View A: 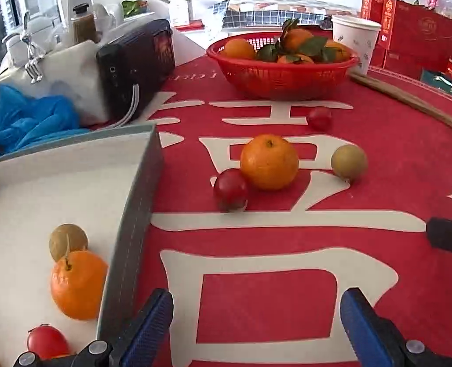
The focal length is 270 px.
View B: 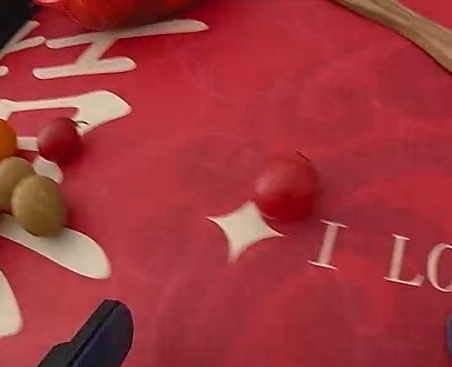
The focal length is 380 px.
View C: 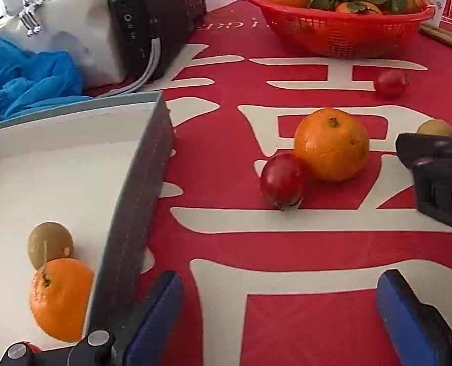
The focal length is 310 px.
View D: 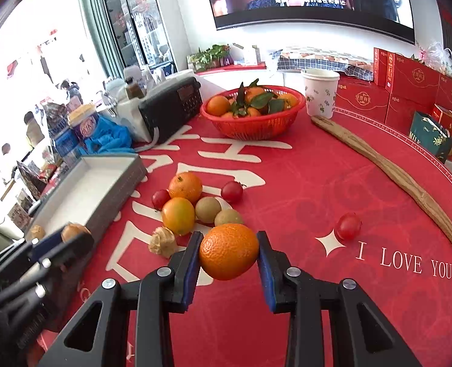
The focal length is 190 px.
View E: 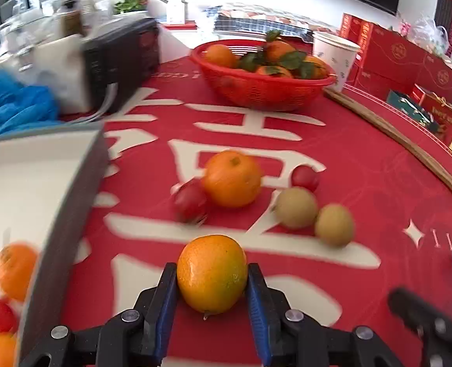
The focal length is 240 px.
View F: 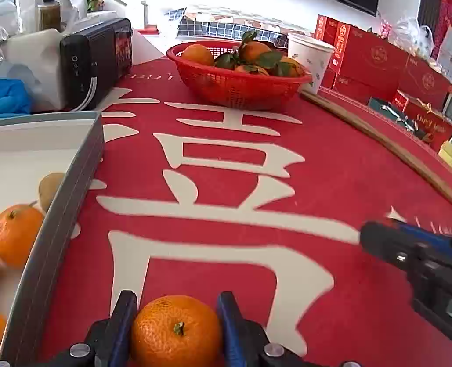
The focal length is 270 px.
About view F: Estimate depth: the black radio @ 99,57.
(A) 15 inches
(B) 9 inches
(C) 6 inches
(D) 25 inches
B
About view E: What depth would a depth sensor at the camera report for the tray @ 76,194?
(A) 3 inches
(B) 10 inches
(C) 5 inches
C
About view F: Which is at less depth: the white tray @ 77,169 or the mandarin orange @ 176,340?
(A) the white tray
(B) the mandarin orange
B
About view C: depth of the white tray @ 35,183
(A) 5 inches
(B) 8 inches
B
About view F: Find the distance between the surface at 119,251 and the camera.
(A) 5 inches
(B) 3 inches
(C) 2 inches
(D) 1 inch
A
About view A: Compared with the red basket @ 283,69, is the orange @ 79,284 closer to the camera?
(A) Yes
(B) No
A
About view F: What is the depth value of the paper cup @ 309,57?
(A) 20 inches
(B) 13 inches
B
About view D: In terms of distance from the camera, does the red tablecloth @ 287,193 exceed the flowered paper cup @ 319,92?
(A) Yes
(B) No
B
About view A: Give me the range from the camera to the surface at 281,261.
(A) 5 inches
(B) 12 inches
A
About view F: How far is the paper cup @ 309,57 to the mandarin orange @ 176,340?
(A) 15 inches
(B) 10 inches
A
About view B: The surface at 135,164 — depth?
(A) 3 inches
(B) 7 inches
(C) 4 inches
B
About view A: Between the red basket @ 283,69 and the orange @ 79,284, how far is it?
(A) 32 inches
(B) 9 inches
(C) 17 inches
B
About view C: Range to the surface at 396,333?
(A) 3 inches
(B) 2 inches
A
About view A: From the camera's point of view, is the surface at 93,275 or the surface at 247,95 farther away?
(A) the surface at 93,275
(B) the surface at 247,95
B
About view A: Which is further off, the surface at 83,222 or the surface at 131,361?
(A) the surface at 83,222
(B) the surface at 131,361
A
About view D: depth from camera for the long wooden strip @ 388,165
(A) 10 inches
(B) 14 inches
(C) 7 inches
C
